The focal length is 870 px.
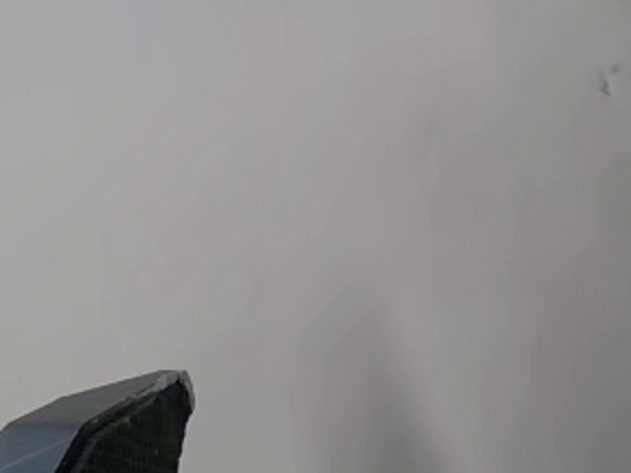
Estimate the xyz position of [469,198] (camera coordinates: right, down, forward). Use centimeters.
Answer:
(3.2, -0.8, 17.8)

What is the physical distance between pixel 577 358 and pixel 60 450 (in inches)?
4.52

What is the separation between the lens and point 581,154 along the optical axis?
0.180 metres

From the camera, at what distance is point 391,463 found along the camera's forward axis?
15.8 centimetres

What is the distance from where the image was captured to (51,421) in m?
0.076

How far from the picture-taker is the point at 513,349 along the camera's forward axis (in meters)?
0.163

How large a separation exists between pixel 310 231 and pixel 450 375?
1.63 inches

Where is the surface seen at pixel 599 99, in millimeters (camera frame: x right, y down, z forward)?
(61, -30, 185)

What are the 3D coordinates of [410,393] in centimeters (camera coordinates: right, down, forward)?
(1.8, 3.0, 16.2)

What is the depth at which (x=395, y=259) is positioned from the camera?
0.174 meters

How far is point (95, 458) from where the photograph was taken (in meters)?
0.072

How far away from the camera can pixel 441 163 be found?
0.597 ft

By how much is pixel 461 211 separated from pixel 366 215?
1.9cm

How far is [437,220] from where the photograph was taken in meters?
0.177

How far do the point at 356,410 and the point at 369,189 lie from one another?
47mm

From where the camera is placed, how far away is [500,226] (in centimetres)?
17.4

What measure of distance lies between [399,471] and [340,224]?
0.052 m
